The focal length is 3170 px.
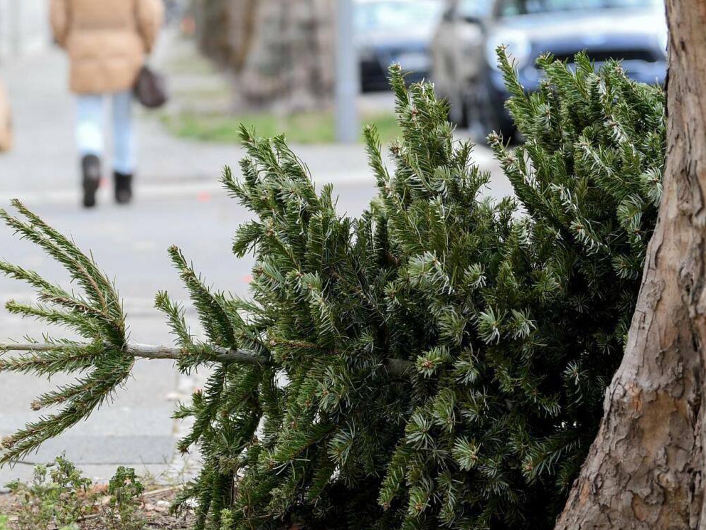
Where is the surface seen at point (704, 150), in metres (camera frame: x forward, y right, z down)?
(5.42, 0.60, -0.20)

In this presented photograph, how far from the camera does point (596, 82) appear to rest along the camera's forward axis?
23.8ft

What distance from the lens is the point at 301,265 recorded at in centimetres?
690

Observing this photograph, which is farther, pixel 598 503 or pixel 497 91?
pixel 497 91

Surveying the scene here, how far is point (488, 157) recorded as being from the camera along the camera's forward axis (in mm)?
29071

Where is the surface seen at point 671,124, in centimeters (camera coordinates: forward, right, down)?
(585, 59, -26)

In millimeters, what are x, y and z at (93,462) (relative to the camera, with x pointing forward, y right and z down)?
(9296, -762, 578)

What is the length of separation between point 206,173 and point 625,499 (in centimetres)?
2064

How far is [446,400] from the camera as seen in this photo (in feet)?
21.1

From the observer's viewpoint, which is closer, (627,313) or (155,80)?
(627,313)

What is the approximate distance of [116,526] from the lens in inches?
284

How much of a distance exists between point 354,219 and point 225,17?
6048 centimetres

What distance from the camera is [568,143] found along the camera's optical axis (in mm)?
7031

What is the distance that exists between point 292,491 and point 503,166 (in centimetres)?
87

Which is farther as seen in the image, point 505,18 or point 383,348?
point 505,18

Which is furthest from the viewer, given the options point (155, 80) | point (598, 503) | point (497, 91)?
point (497, 91)

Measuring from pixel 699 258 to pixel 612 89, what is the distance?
71.2 inches

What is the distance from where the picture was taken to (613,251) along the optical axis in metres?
6.66

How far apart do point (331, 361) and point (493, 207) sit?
578mm

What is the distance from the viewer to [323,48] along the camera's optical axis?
123 feet

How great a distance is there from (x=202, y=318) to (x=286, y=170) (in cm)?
46

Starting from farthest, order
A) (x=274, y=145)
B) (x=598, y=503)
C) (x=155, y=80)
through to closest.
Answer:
(x=155, y=80), (x=274, y=145), (x=598, y=503)

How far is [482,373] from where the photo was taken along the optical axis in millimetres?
6535
